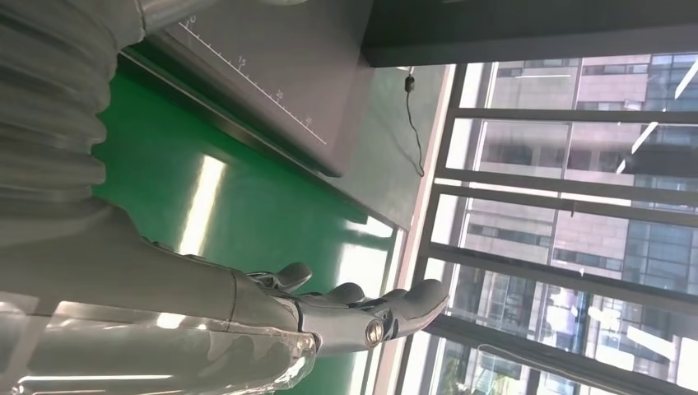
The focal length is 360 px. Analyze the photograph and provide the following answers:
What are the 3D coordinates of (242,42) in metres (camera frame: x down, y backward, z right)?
(-0.123, -0.271, -0.081)

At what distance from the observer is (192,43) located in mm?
238

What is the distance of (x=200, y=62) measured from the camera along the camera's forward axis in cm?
24.9

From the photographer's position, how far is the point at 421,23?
387mm

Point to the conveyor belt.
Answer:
[239, 206]

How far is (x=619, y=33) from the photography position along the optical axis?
297 mm

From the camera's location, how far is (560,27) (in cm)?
31.7

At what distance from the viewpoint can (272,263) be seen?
0.453 metres

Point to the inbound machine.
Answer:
(272, 74)

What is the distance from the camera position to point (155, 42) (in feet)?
0.743

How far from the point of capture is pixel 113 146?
269 mm
